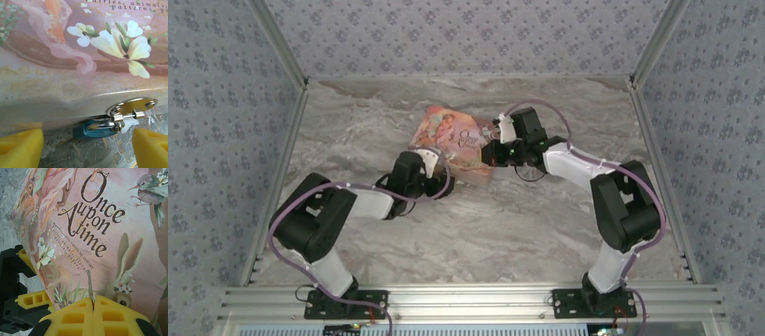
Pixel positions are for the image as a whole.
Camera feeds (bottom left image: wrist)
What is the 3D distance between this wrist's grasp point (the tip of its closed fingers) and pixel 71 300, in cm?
2.8

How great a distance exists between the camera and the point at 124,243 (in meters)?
0.090

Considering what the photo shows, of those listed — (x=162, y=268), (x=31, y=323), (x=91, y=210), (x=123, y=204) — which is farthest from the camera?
(x=31, y=323)

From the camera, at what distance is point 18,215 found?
0.656 feet

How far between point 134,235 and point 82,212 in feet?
0.176

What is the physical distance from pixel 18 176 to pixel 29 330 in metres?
0.443

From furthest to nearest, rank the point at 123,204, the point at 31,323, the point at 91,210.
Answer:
1. the point at 31,323
2. the point at 91,210
3. the point at 123,204

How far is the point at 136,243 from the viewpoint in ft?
0.277

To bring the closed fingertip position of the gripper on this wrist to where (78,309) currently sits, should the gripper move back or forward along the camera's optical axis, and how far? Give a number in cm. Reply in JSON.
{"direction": "back", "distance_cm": 2.0}

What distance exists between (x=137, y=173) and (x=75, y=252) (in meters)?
0.075

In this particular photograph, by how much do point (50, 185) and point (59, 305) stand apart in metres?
0.128

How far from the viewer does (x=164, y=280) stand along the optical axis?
0.234ft

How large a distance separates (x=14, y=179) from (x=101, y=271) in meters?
0.510

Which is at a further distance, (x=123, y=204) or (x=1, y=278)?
(x=1, y=278)

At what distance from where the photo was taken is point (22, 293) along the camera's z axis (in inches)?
7.83

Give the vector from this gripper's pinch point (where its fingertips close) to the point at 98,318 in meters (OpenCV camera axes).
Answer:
(0.001, -0.004, -0.029)

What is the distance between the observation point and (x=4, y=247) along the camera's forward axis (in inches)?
17.65

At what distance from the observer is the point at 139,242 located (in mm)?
83

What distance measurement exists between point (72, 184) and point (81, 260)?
0.245ft

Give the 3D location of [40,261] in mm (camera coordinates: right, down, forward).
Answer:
(-48, 10, 153)

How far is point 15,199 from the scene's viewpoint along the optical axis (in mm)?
437

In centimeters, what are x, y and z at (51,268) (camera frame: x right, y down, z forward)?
(-3.2, 1.7, 13.8)

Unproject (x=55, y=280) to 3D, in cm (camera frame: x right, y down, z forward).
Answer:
(-2.8, 2.7, 13.3)

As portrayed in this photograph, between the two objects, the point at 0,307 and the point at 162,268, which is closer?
the point at 162,268

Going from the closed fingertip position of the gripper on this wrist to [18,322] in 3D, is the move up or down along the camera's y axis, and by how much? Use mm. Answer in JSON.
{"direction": "down", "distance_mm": 42}

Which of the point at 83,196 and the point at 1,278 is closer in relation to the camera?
the point at 83,196

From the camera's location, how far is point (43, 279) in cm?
14.5
